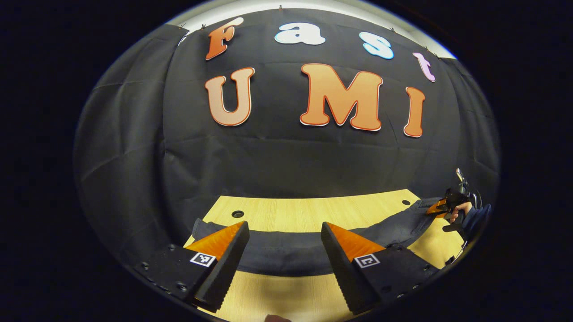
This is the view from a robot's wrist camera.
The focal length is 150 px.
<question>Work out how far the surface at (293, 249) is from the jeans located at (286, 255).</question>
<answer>Around 3.7 centimetres.</answer>
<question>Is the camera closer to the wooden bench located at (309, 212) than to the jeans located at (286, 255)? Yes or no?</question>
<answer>no</answer>
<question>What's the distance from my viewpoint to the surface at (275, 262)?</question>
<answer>32.8 centimetres or so.</answer>
